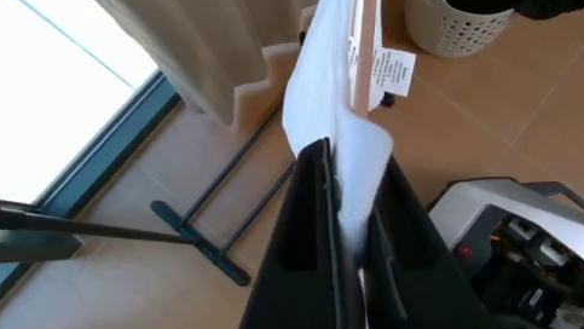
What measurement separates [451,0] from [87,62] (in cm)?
120.2

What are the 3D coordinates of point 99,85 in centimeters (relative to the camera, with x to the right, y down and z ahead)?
(-60.5, -25.0, 126.9)

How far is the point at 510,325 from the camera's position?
90.2 cm

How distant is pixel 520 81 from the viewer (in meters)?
1.299

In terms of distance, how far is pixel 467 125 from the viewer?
1.286m

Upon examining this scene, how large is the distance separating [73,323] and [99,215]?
0.342 meters

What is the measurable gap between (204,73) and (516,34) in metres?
1.078

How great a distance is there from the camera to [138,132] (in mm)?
1358

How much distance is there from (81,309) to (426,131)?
4.089 feet

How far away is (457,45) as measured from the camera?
1.212m

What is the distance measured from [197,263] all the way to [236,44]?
0.680m

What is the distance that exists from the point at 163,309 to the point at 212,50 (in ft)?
2.608

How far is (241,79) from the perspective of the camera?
4.203 ft

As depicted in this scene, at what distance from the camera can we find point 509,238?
1.055m

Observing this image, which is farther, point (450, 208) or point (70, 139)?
point (70, 139)

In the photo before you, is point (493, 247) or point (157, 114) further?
point (157, 114)

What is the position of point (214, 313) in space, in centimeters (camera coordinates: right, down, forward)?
(-23.8, 45.7, 121.5)

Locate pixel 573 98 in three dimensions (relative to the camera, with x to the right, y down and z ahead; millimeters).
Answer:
(939, -221, 1265)

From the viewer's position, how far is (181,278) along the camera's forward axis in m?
1.255

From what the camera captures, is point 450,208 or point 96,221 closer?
point 450,208

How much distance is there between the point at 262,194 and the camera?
51.05 inches
